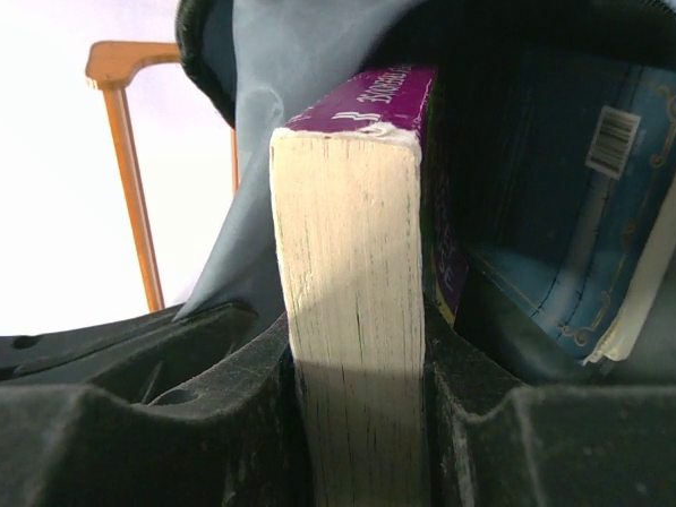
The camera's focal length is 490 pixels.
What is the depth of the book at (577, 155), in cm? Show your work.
Physical span ≈ 14.9 cm
Opposite edges: (519, 308), (614, 60)
Span in the image = √((614 - 519)² + (308 - 60)²) = 266 px
Depth = focal length × physical span / span in the image = 490 × 14.9 / 266 = 27.4 cm
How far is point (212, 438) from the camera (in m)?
0.049
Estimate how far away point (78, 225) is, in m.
0.799
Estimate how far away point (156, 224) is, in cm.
74.3
